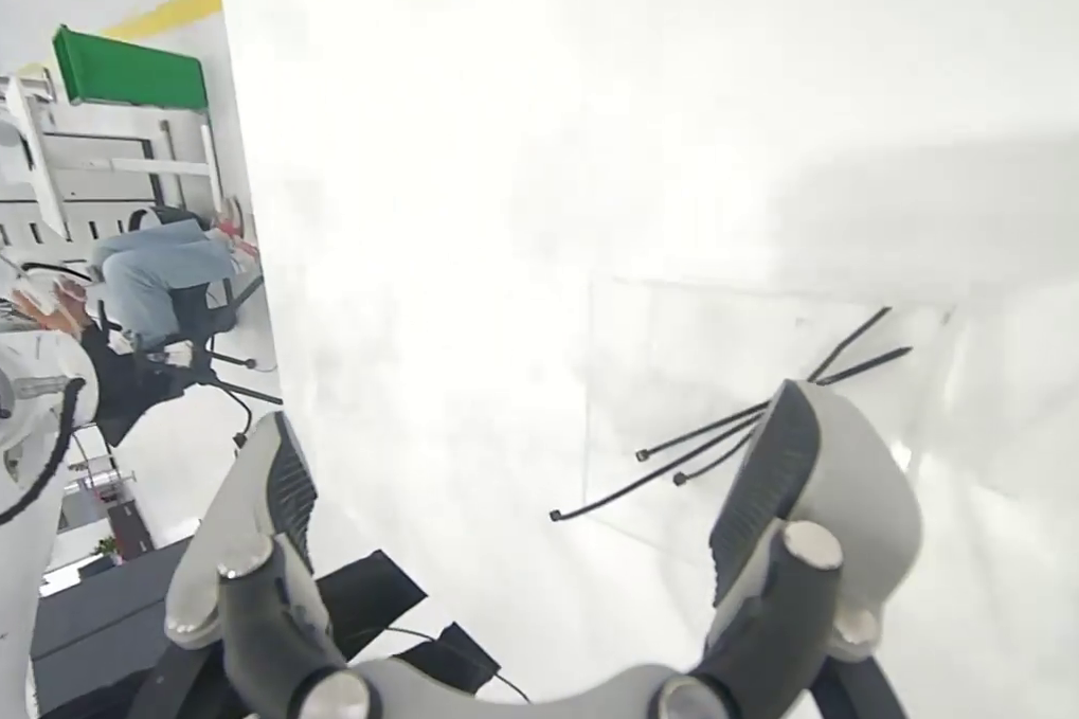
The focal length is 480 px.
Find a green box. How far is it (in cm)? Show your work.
Location: (128, 70)
Endpoints: (123, 105), (138, 44)
Size in pixels = √((138 − 123)² + (105 − 44)²) = 63 px
Real size ≈ 24.4 cm
Depth = focal length × real size / size in pixels = 480 × 24.4 / 63 = 185.9 cm
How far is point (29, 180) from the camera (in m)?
2.116
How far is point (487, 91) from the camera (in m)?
0.216
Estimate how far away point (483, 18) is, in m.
0.208
